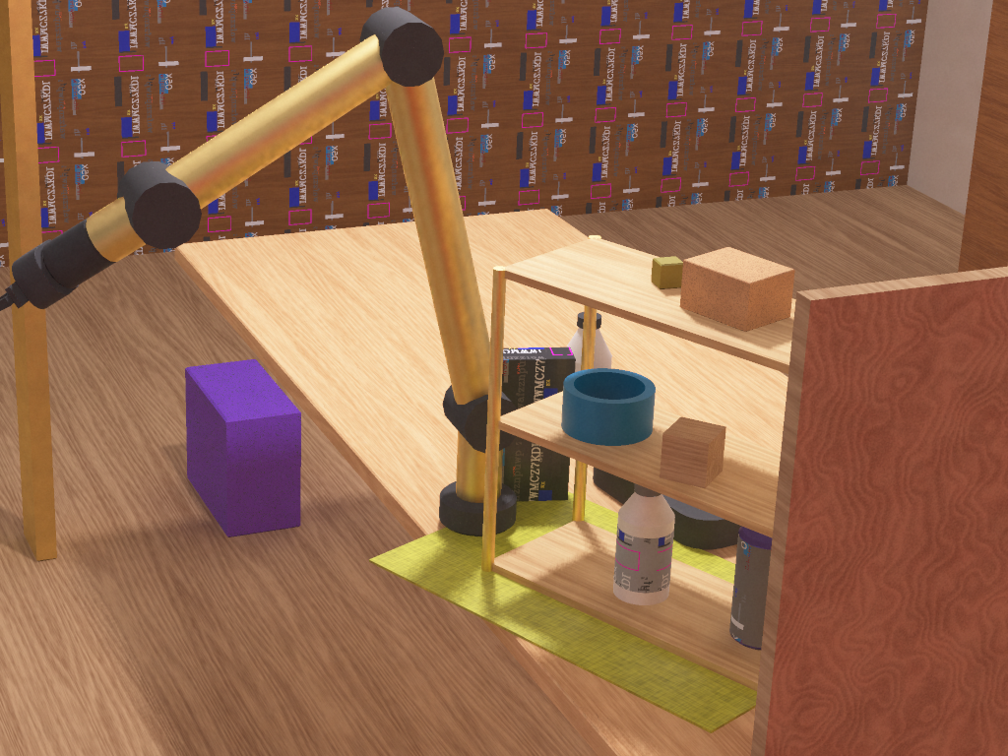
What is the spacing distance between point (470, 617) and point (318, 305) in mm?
768

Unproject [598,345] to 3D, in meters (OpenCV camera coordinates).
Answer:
(0.116, -0.041, 2.554)

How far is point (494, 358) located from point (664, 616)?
32.5cm

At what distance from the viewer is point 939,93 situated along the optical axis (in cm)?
587.6

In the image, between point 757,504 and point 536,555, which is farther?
point 536,555

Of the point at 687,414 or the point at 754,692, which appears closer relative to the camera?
the point at 754,692

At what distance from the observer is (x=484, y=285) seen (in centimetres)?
314.9

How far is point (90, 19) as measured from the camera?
4.975m

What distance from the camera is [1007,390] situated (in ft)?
5.362

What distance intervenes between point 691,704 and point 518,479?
0.476 metres

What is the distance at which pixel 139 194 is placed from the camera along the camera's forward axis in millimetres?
1982

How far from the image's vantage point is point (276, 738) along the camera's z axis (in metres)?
3.189

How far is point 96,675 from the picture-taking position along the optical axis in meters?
3.340

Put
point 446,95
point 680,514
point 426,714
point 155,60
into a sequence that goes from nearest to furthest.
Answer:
point 680,514 → point 426,714 → point 155,60 → point 446,95

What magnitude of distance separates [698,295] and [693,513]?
45.6 centimetres

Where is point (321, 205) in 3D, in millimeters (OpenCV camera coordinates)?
(-474, -448, 5385)

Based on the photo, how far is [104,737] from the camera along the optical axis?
124.89 inches

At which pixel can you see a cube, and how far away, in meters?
(692, 452), 2.072 meters
